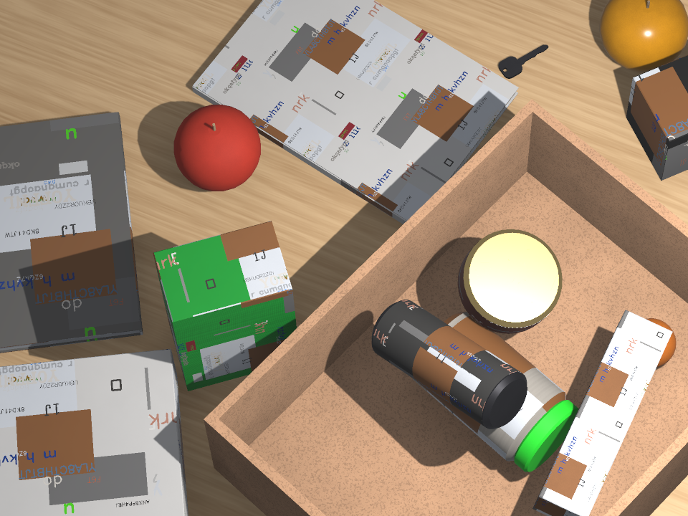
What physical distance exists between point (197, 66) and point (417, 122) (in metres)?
0.212

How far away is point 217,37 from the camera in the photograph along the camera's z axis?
2.344 m

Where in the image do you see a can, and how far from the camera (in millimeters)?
[449,364], 2059 millimeters

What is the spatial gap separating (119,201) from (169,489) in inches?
11.69

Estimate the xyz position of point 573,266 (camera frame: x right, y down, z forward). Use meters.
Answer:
(0.203, 0.008, 2.238)

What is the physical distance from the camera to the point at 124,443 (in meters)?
2.120

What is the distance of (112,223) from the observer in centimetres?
225.6

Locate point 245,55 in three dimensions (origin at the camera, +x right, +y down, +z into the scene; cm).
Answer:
(-9.0, -18.5, 232.3)

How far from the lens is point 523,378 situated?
2.054 m

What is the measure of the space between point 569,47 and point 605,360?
0.362 m

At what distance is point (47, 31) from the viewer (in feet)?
7.713

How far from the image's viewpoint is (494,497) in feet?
7.065

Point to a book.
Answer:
(358,96)

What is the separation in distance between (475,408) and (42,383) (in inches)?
14.75

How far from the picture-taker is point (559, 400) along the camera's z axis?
2.121 meters

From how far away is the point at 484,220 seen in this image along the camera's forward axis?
225.9 centimetres

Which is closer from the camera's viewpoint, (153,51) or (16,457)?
(16,457)

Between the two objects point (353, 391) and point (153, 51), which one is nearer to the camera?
point (353, 391)

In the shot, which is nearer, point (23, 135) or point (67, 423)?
point (67, 423)
